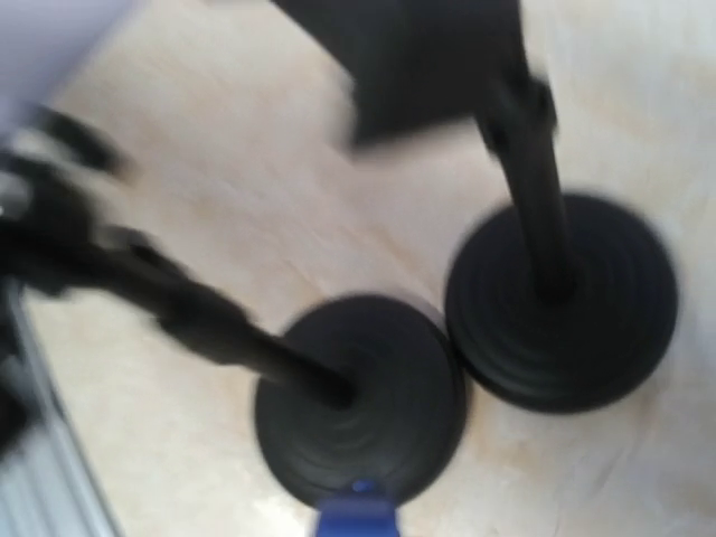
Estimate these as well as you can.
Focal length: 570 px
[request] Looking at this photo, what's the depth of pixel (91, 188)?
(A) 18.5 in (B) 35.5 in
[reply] (A) 18.5 in
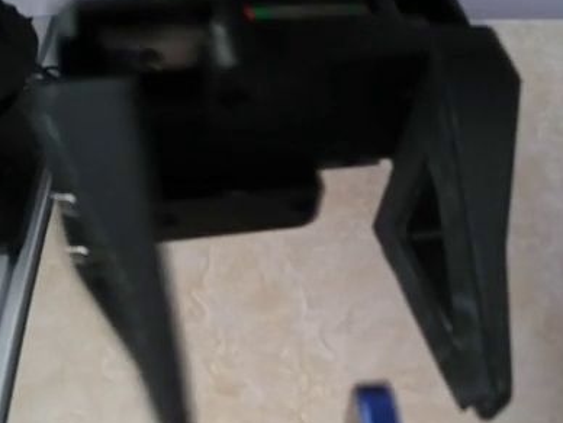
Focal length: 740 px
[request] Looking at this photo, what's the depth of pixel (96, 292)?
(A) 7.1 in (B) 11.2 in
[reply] (A) 7.1 in
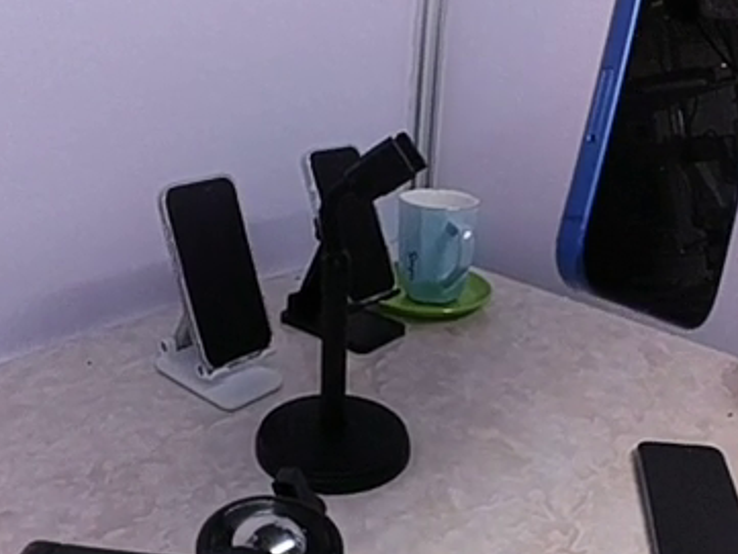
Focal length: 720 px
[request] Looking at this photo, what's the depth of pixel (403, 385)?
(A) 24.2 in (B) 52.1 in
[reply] (A) 24.2 in
